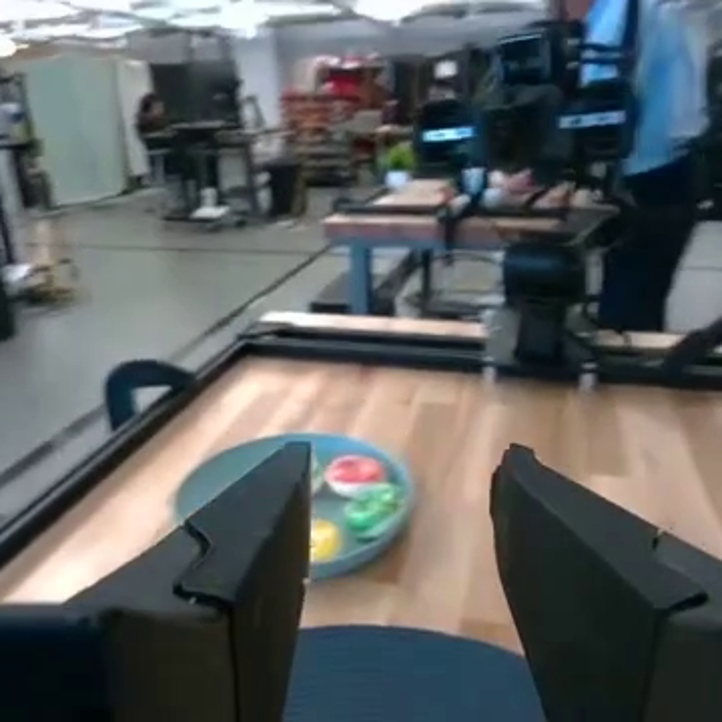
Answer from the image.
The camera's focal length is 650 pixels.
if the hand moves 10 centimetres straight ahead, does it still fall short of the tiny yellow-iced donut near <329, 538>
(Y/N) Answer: Y.
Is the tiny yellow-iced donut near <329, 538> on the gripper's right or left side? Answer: left
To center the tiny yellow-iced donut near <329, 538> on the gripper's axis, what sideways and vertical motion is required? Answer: Left by 2.8 centimetres; down by 22.0 centimetres.
